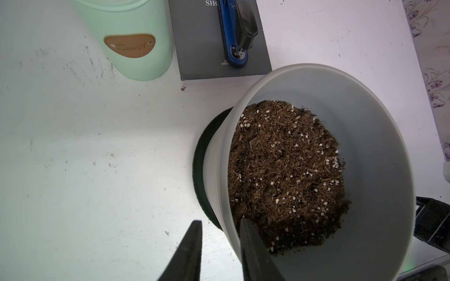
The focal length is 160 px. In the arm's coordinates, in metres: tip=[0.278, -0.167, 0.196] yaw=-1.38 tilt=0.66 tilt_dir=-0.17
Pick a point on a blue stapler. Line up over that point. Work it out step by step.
Blue stapler: pixel (237, 31)
Where the gripper would land: (194, 185)
Offset right in the image ~ 0.052 m
Offset up in the image ~ 0.219 m
Image right, in the arm's axes = (cos(yaw), sin(yaw)) = (cos(-1.38), sin(-1.38)) = (0.190, -0.982)
Image up, in the arm's axes = (-sin(yaw), cos(yaw)) = (0.982, 0.190)
Move = offset right * image right + offset up * image up = 0.052 * (0.190, -0.982) + 0.219 * (0.982, 0.190) = (0.225, -0.009) m
New position = tip + move = (0.278, -0.167) + (0.225, -0.009) = (0.503, -0.176) m
Distance to move = sqrt(0.225**2 + (-0.009)**2) = 0.225 m
Lined up to begin with (within 0.02 m)? 0.225 >= 0.02, so no
